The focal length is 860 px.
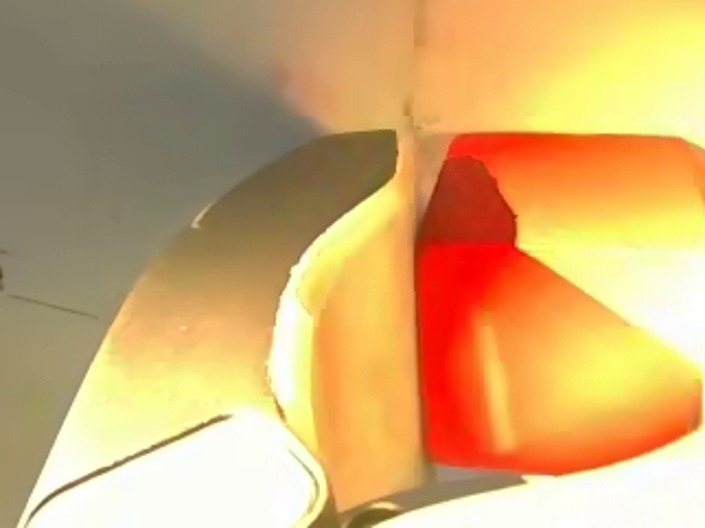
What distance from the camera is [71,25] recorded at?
15.6 cm

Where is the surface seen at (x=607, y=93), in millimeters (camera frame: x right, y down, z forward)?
(42, -28, 139)

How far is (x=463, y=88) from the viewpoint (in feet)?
0.474

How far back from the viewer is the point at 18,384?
0.680ft

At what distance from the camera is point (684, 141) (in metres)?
0.139

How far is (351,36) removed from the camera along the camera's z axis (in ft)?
0.473

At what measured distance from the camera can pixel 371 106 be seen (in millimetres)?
150

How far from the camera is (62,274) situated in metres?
0.187

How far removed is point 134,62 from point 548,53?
74 millimetres

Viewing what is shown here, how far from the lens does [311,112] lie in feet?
0.504

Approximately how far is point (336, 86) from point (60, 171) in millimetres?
61

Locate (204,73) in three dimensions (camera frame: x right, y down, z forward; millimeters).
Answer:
(-27, -34, 155)

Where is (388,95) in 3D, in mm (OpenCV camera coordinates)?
(6, -30, 148)

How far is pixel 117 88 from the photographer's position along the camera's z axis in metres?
0.160
